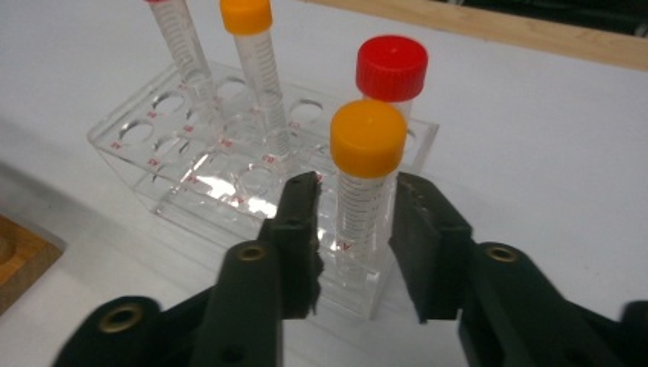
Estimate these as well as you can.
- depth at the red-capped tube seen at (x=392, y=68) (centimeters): 9.2
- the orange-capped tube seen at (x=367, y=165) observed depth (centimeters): 7.2
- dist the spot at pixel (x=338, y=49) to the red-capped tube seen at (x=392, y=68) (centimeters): 24.9
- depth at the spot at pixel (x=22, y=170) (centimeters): 25.0
